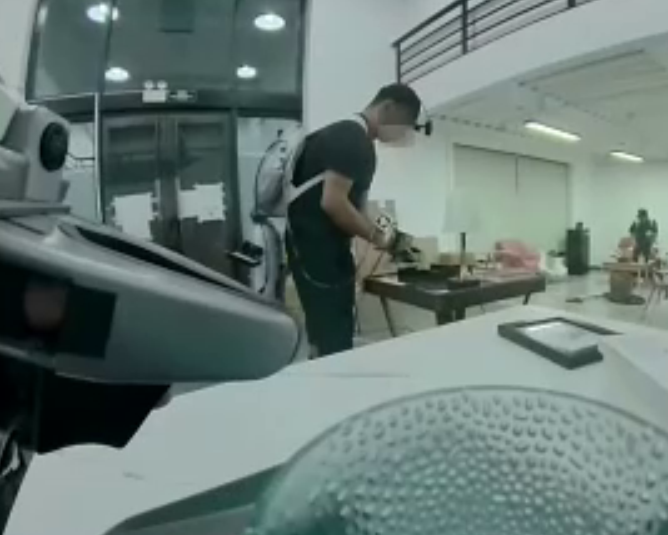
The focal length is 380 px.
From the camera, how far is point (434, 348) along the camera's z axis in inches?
17.69

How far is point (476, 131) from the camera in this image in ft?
19.933

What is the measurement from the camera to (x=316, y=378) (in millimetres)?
414

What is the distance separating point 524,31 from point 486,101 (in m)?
1.228

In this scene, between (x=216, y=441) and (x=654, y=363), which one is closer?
(x=654, y=363)

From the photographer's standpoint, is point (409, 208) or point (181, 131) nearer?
point (181, 131)

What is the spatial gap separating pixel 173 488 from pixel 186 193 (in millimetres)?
5359

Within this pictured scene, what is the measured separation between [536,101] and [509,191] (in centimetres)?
264.9

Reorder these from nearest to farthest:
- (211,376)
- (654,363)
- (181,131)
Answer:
1. (211,376)
2. (654,363)
3. (181,131)

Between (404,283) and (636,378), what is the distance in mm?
1375

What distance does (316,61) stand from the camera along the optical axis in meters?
5.315

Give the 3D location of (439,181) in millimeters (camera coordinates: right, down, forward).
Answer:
(1663, -1475, 6164)

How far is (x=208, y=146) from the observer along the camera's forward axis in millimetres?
5243

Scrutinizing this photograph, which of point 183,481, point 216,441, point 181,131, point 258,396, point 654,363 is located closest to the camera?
point 654,363

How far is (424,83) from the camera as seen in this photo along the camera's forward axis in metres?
4.943

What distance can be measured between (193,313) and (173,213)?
5439mm

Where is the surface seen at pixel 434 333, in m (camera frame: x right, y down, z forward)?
(0.135, 0.091, 0.508)

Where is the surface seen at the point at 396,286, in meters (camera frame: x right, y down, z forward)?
(0.249, 0.074, 1.552)

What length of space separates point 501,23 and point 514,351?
177.10 inches

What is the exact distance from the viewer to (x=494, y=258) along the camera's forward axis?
20.725 ft

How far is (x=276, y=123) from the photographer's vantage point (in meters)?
5.553

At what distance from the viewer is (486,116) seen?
5107 mm
